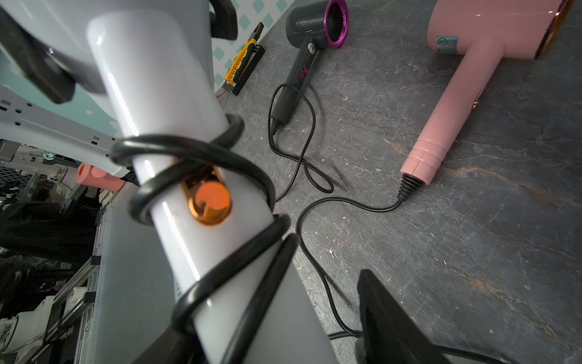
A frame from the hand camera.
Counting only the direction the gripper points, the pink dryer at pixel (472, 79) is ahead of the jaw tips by 188 mm.
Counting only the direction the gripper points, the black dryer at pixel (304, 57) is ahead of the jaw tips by 391 mm.
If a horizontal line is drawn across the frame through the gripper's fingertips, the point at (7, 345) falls below it.
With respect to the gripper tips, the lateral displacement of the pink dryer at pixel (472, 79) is 206 mm right.
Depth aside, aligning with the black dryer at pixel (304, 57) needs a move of 31 mm right and 104 mm up.
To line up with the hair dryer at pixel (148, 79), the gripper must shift left.
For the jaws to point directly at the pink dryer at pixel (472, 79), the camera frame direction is up.
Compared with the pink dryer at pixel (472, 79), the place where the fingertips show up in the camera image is lower.
